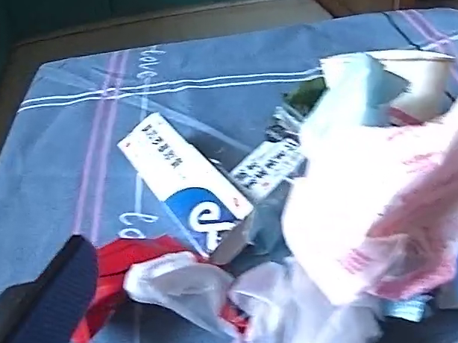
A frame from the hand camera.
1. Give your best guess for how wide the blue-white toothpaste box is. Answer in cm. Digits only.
4.2
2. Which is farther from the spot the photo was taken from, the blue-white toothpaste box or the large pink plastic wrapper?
blue-white toothpaste box
